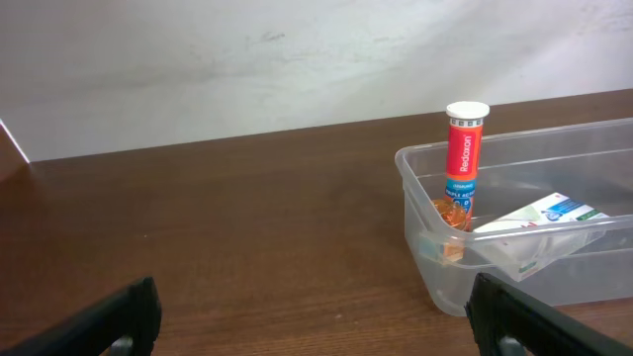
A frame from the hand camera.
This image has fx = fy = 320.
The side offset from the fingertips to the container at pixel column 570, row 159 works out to 26 cm to the right.
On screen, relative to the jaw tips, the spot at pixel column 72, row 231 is higher.
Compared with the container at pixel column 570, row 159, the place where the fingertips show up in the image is lower.
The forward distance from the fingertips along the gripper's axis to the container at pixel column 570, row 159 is 23 cm.
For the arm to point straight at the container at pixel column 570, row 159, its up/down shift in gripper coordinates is 5 cm down.
